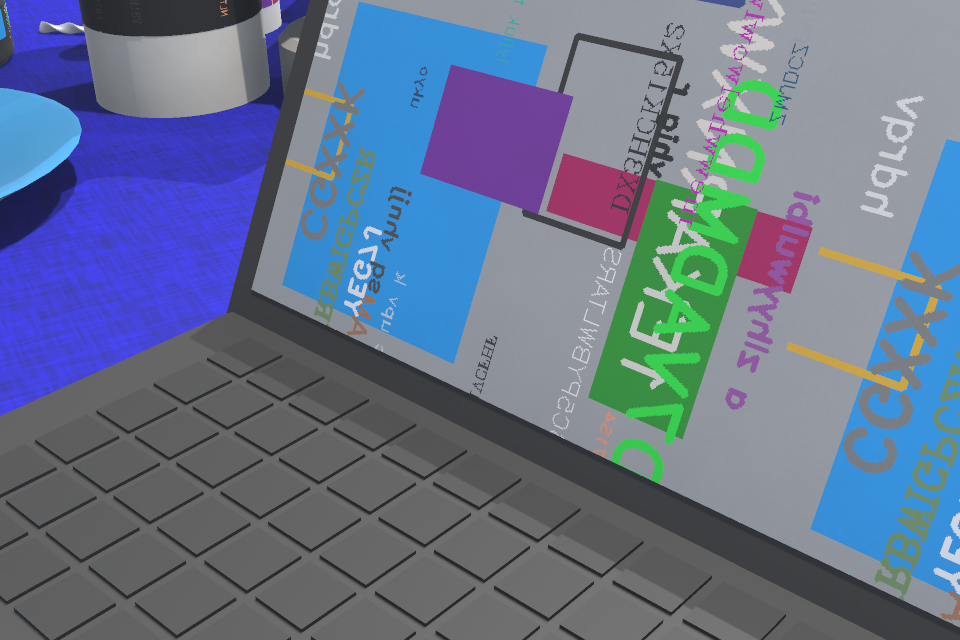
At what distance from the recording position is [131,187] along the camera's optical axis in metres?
0.52

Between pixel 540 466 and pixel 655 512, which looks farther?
pixel 540 466

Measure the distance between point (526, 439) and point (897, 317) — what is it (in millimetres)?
102

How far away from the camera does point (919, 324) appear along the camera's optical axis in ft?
0.86

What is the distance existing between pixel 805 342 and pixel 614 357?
0.05m

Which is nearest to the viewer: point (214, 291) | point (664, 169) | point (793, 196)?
point (793, 196)

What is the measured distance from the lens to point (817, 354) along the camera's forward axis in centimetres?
27.5

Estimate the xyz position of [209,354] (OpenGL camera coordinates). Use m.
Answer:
(-0.082, -0.010, -0.373)

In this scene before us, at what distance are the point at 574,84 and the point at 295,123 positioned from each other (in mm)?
104

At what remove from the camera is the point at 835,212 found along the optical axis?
27.4cm

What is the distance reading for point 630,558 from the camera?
0.29 meters

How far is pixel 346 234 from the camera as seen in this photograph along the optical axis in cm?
36.7

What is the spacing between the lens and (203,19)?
1.904ft

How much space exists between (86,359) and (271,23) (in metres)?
0.38

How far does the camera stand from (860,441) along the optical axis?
267 mm

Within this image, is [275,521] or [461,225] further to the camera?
[461,225]

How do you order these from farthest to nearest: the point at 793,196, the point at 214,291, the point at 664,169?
the point at 214,291 → the point at 664,169 → the point at 793,196

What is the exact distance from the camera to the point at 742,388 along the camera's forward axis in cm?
28.5

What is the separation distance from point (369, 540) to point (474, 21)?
146 mm

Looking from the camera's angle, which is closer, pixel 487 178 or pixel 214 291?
pixel 487 178

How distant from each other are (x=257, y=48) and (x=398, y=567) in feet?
1.28

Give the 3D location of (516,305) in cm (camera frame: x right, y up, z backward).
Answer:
(1.0, 0.4, -32.7)

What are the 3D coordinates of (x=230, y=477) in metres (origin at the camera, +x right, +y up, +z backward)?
(-0.064, -0.041, -0.317)
